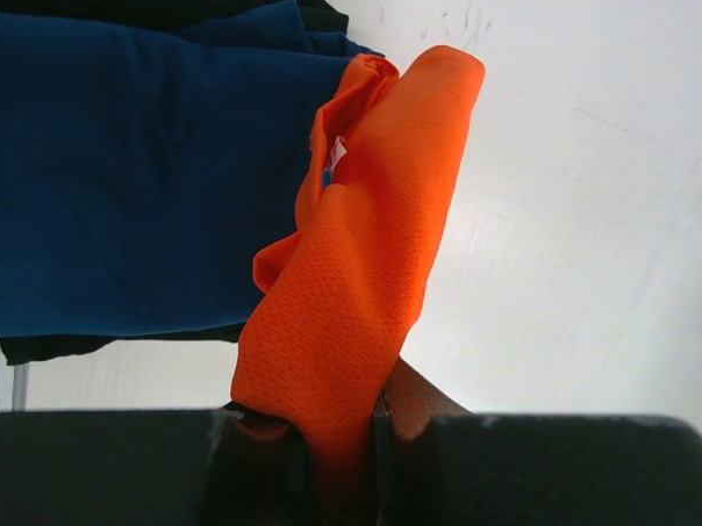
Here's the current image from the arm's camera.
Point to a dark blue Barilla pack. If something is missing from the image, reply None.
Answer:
None
the depth at the point at x=435, y=300?
Answer:
42.5cm
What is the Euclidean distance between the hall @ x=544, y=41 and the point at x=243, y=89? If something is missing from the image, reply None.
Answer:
None
Measure the orange t-shirt @ x=360, y=257 to the point at x=57, y=136, straight line. If something is missing from the image, reply None.
Answer:
18.9cm
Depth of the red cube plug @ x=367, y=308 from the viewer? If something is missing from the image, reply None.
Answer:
None
Any idea how far the point at x=45, y=278 is from the point at x=607, y=386?
Answer:
60.3cm
